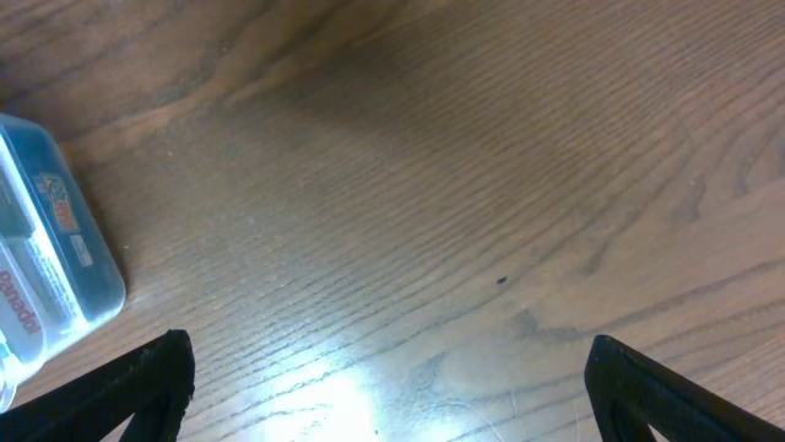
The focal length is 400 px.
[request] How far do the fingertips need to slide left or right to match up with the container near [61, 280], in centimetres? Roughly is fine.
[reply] left by 15 cm
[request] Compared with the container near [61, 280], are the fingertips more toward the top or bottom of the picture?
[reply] bottom
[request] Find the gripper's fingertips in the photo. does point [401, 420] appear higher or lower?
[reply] lower
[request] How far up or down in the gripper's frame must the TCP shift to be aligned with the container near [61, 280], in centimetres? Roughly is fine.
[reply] down by 3 cm
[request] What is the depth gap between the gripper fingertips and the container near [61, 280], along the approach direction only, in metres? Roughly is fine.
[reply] 0.08 m
